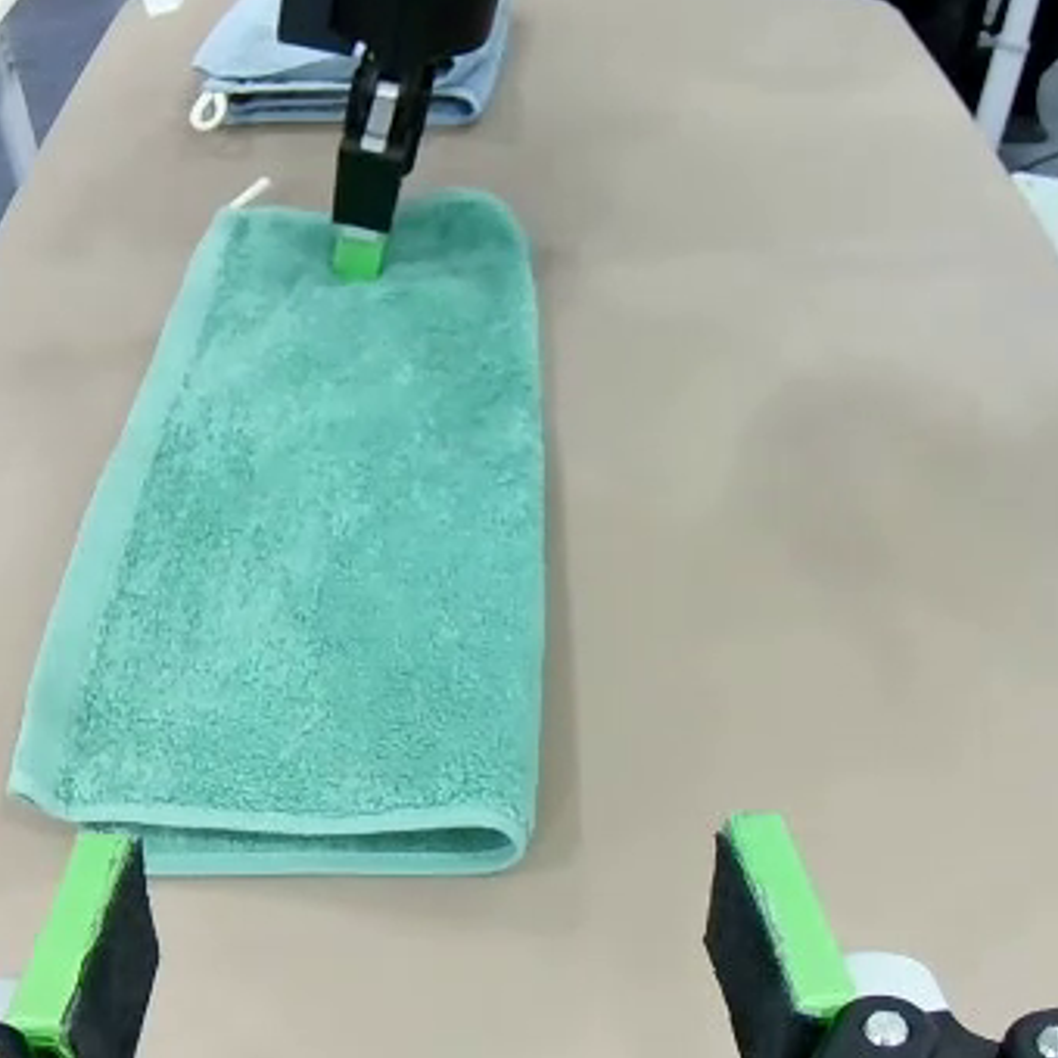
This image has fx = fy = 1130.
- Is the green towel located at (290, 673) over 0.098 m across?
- yes
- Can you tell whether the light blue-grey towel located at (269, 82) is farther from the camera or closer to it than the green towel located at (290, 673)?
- farther
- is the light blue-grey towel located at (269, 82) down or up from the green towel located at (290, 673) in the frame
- up
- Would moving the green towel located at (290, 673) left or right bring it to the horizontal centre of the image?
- right
